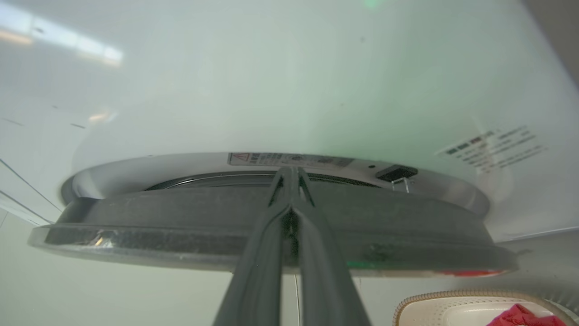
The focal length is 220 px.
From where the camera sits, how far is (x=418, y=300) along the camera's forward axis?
0.448m

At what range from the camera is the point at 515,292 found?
1.053 ft

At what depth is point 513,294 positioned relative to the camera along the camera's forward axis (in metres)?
0.323

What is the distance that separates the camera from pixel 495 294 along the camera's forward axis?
345 millimetres

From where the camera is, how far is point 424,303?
45.1 centimetres
